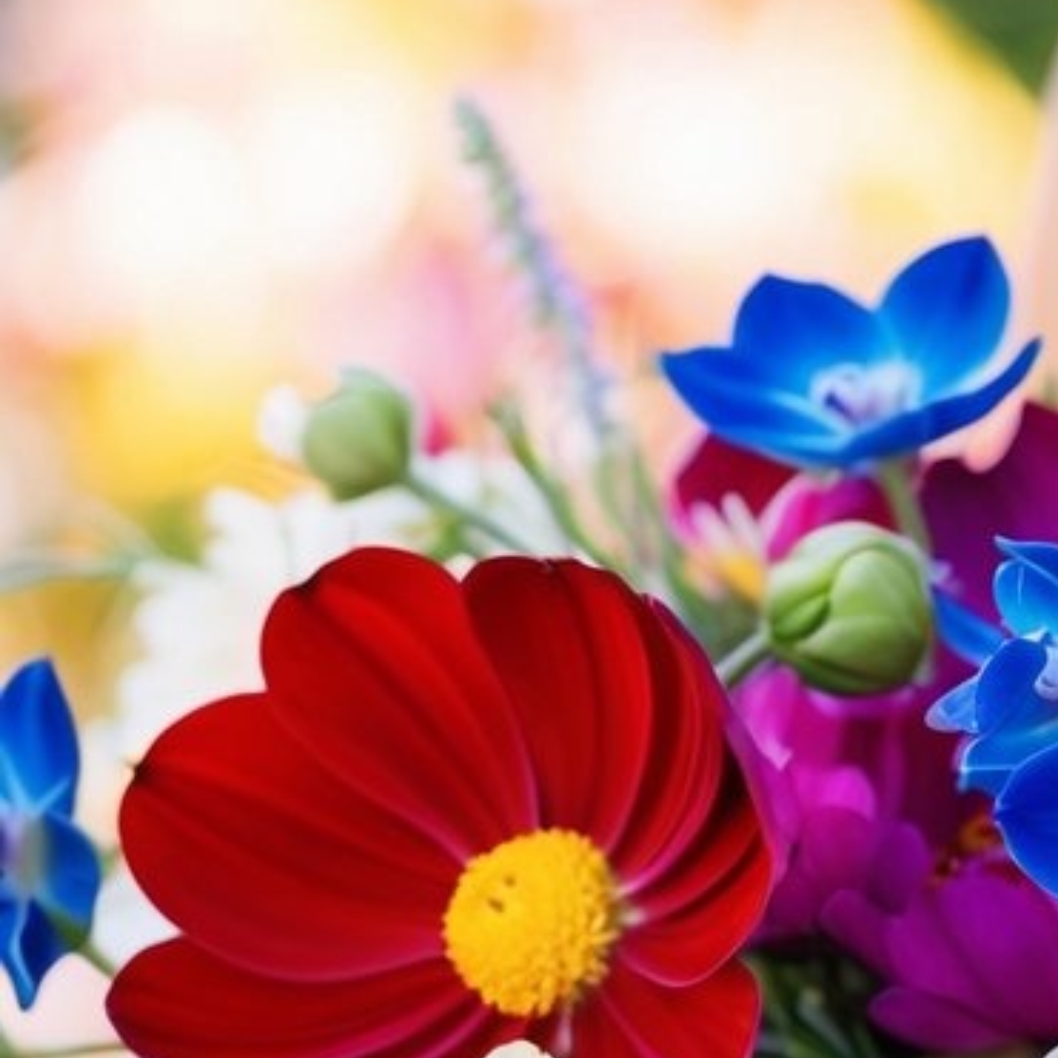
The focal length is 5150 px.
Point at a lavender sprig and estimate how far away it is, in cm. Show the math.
Pixel: (543, 275)
Edges: (463, 101), (611, 440)
Span in pixels = √((611 − 463)² + (440 − 101)²) = 370 px
True span ≈ 5.4 cm
Distance = focal length × true span / span in pixels = 5150 × 5.4 / 370 = 75.2 cm
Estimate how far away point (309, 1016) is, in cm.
63.6
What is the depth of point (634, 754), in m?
0.623
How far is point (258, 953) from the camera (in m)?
0.634
